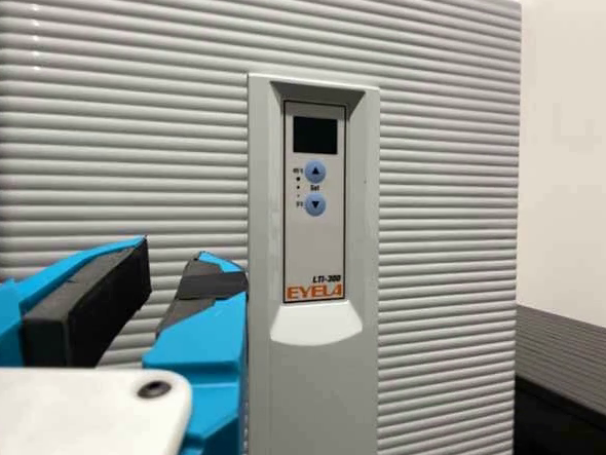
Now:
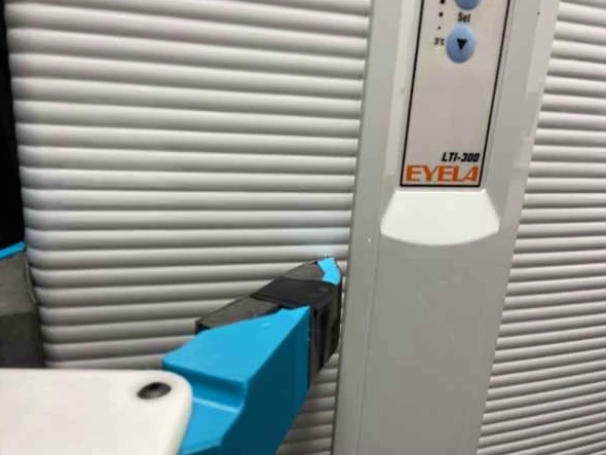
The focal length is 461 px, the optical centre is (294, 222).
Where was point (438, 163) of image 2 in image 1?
[310, 284]
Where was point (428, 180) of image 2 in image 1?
[305, 296]
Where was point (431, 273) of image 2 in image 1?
[315, 366]
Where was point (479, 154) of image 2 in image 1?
[340, 275]
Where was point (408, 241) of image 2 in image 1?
[294, 343]
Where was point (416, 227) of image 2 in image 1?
[299, 332]
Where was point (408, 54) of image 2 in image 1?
[278, 214]
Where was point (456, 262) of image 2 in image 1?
[333, 356]
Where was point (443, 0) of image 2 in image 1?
[298, 178]
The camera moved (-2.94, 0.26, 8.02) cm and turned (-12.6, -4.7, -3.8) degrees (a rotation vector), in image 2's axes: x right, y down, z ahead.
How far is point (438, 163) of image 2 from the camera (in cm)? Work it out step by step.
Same point in image 1: (310, 284)
Lens distortion: small
Corrected for the turn = (310, 284) rotated by (12.6, 4.7, 3.8) degrees = (347, 184)
Parallax in x = 347 − 438 = -91 px
Pixels from centre = 347 − 294 = 53 px
Depth = (focal length × move right − pixels from centre × move ahead) / parallax = (461 × (-2.94) − 53 × 8.02) / (-91) = (-1355.34 − 425.06) / (-91) = -1780.4 / (-91) = 19.6 cm
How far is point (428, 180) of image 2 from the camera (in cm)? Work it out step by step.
Same point in image 1: (305, 296)
Lens distortion: small
Corrected for the turn = (305, 296) rotated by (12.6, 4.7, 3.8) degrees = (341, 196)
Parallax in x = 341 − 428 = -87 px
Pixels from centre = 341 − 294 = 47 px
Depth = (focal length × move right − pixels from centre × move ahead) / parallax = (461 × (-2.94) − 47 × 8.02) / (-87) = (-1355.34 − 376.94) / (-87) = -1732.28 / (-87) = 19.9 cm
